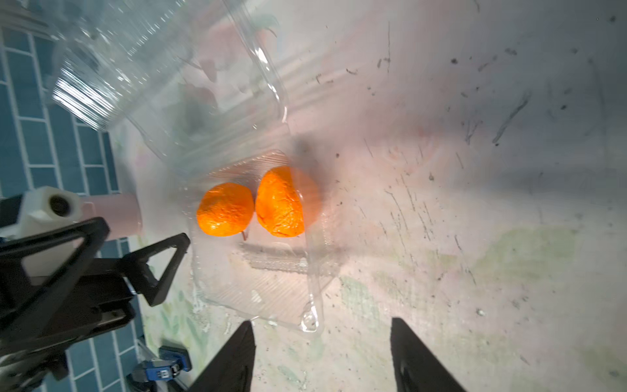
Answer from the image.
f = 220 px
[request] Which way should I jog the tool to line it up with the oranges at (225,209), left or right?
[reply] left
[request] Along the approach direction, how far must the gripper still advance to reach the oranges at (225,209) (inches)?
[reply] 5.0
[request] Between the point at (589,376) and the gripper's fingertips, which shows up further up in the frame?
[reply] the gripper's fingertips
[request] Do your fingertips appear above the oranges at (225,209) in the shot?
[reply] no
